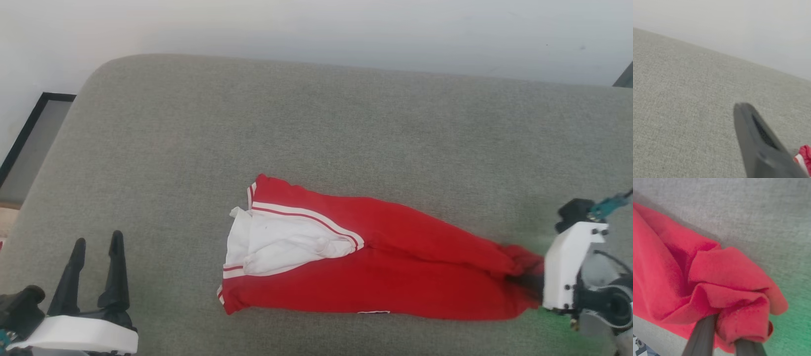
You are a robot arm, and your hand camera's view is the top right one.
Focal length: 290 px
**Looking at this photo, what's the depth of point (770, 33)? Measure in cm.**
approximately 65.0 cm

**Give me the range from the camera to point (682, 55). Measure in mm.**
approximately 441 mm

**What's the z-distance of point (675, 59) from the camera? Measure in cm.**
approximately 42.1 cm

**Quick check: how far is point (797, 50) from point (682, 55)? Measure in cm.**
approximately 32.0 cm

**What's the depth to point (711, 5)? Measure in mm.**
approximately 621 mm

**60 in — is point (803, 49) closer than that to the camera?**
yes

